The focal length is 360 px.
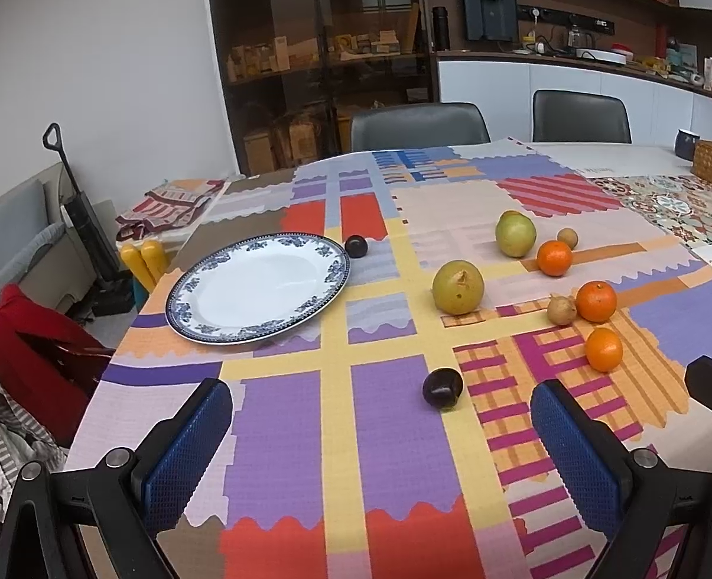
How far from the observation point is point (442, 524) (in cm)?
17.7

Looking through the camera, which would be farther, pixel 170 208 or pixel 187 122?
pixel 187 122

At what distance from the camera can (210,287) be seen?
1.376ft

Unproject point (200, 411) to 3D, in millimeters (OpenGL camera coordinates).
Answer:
(-43, -34, -90)

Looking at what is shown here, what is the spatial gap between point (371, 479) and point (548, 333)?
0.196 meters

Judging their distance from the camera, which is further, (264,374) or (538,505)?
(264,374)

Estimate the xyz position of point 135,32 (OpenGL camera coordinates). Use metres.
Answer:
(-1.139, 1.257, -1.219)

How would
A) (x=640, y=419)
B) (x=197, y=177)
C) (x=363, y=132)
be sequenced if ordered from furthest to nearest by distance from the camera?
(x=197, y=177) → (x=363, y=132) → (x=640, y=419)

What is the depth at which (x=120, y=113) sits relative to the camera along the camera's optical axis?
56.85 inches

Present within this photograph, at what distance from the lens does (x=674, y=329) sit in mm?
250

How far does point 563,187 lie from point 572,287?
31.6cm

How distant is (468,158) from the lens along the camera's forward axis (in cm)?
73.2

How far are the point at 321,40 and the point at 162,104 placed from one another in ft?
2.948

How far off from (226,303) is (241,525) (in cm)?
25.1

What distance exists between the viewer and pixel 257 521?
192mm

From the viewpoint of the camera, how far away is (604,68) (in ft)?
3.587

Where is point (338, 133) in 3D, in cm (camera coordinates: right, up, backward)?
(-7.8, 62.2, -136.1)

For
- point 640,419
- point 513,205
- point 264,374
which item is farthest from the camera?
point 513,205

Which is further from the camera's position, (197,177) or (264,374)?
(197,177)

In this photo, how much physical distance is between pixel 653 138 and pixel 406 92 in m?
1.296

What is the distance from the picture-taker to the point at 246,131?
1389 mm

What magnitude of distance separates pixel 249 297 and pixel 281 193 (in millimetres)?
349

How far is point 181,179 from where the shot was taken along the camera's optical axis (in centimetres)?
169.0
